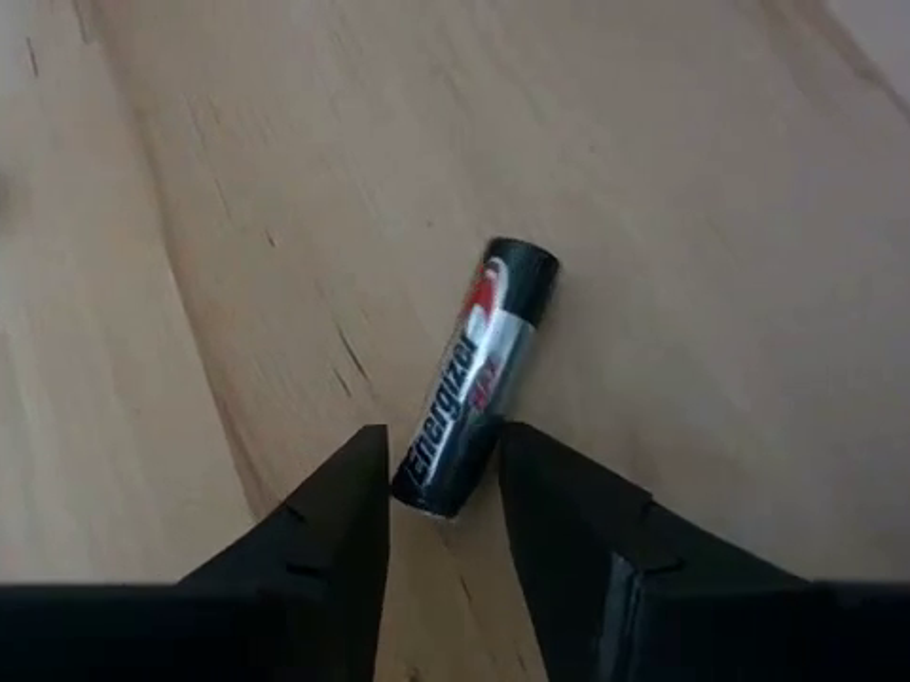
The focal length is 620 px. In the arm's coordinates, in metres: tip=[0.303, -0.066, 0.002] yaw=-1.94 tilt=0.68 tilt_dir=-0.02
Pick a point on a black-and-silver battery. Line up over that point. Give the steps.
Black-and-silver battery: pixel (438, 474)
Going straight down, the gripper lands at: (438, 453)
Error right in the image ≈ 0.001 m
Error up in the image ≈ -0.004 m
Image right, in the arm's axes = (cos(yaw), sin(yaw)) = (cos(-1.94), sin(-1.94)) = (-0.361, -0.933)
Image up, in the arm's axes = (-sin(yaw), cos(yaw)) = (0.933, -0.361)
Move = error right × image right + error up × image up = 0.001 × (-0.361, -0.933) + (-0.004) × (0.933, -0.361) = (-0.004, 0.001) m
Goal = tip + move = (0.303, -0.066) + (-0.004, 0.001) = (0.299, -0.065) m
Distance to move = √((-0.004)² + 0.001²) = 0.004 m
Lined up already (within 0.02 m)? 0.004 < 0.02, so yes
